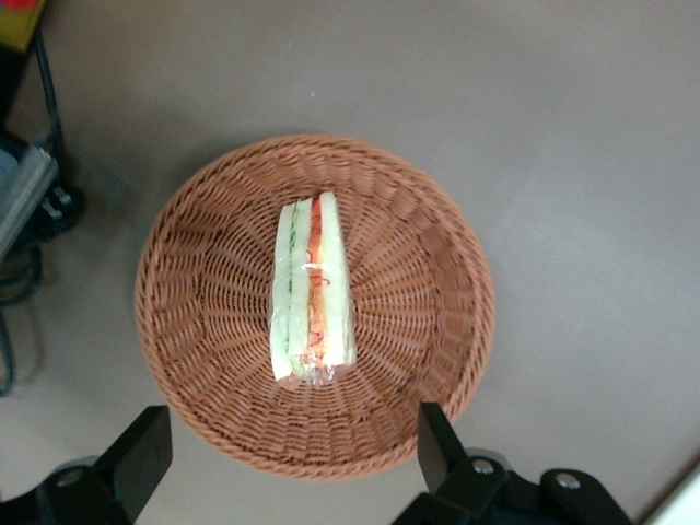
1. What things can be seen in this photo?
A wicker basket, a wrapped sandwich, black gripper fingers, a dark cable and part of some equipment
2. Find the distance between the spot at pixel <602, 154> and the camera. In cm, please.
36.0 centimetres.
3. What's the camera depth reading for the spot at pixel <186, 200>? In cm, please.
32.6 centimetres.
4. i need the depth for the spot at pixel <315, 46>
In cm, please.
35.3 centimetres.
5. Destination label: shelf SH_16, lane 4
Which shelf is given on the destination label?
SH_16
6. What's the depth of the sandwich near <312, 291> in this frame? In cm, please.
29.2 centimetres.
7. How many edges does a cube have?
12 edges
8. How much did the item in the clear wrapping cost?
Can't tell from the photo
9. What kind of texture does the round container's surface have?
It has a woven wicker texture with strands running around and out from the centre.
